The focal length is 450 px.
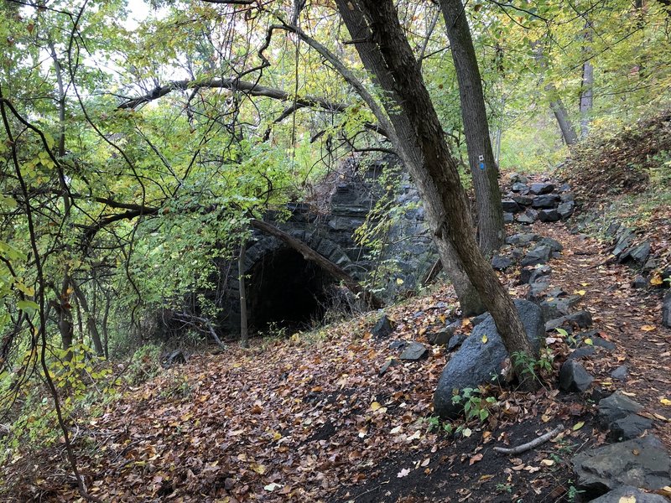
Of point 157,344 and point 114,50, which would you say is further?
point 157,344

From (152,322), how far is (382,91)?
34.1ft

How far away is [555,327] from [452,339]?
4.25 ft

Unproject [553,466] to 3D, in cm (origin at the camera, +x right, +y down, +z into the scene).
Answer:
(149, 147, 304)

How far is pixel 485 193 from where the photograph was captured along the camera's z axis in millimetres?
7770

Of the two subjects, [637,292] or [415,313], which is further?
[415,313]

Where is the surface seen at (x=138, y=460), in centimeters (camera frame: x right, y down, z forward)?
(-244, 260, 554)

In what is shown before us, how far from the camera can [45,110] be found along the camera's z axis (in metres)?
6.29

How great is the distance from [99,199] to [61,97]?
1.66 m

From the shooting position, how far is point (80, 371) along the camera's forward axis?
6520 mm

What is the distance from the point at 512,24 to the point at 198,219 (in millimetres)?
5975

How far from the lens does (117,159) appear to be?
6020 millimetres

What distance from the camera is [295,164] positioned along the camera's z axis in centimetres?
890

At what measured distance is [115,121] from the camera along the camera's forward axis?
18.9 ft

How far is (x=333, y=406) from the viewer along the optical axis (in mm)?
5727

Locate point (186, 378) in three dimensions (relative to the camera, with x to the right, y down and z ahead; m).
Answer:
(-2.85, 2.43, 8.55)

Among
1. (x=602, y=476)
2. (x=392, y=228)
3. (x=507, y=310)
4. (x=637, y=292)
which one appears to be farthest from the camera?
(x=392, y=228)

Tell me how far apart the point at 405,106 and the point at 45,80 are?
5437 mm

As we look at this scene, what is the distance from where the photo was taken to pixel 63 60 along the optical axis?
627 centimetres

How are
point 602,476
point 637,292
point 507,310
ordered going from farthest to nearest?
point 637,292 → point 507,310 → point 602,476

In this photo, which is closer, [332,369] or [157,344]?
[332,369]

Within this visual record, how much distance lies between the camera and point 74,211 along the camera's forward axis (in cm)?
673

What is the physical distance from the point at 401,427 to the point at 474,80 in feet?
18.9
